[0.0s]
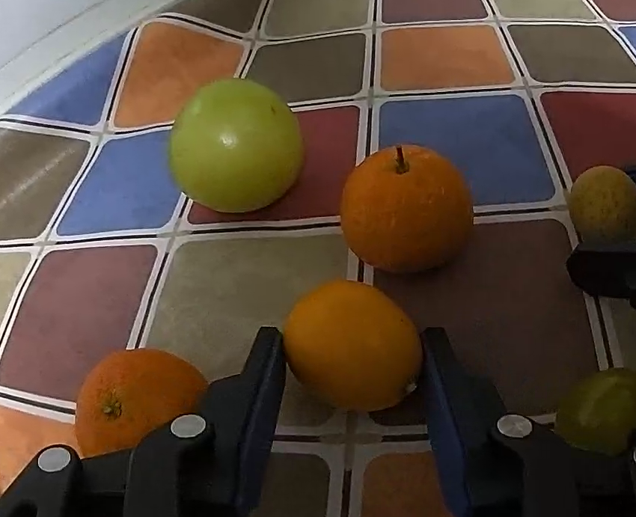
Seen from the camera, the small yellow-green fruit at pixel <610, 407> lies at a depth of 8.4 centimetres.
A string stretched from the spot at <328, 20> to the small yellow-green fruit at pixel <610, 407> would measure 26.8 centimetres.
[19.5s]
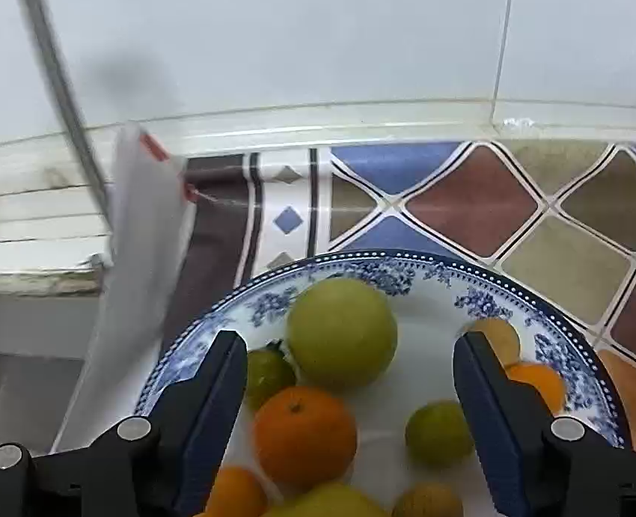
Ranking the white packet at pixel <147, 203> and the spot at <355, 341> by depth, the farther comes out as the white packet at pixel <147, 203>.
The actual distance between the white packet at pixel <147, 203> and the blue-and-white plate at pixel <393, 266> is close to 13.4 centimetres.
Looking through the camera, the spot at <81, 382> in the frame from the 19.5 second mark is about 17.1 centimetres away.
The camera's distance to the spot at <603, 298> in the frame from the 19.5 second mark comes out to 23.1 centimetres.
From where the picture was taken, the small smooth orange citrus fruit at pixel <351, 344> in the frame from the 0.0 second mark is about 10.5 centimetres away.
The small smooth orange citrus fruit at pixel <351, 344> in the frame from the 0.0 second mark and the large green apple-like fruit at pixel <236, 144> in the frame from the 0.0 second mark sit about 8.0 centimetres from each other.
